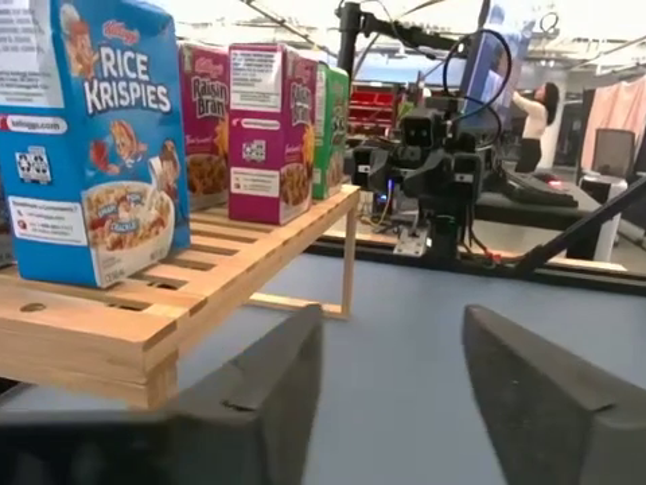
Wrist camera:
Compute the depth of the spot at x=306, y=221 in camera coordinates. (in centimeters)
33.8 cm.
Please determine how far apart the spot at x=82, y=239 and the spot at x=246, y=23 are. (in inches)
222.3 in.
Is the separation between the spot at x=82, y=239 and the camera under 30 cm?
Yes.
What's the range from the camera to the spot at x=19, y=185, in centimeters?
18.5 cm.
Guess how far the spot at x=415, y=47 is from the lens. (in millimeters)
1261 mm.
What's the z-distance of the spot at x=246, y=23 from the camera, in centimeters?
516.2 cm.
